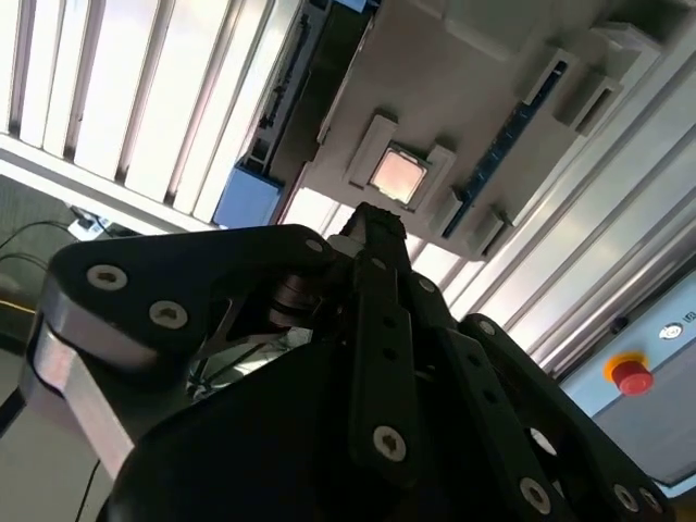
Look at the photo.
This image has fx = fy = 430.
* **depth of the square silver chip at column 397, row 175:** 31 centimetres.
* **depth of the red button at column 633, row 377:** 36 centimetres.
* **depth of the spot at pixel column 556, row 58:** 26 centimetres.
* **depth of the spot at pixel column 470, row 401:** 8 centimetres.
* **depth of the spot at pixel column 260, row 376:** 7 centimetres.
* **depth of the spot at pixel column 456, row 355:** 9 centimetres.
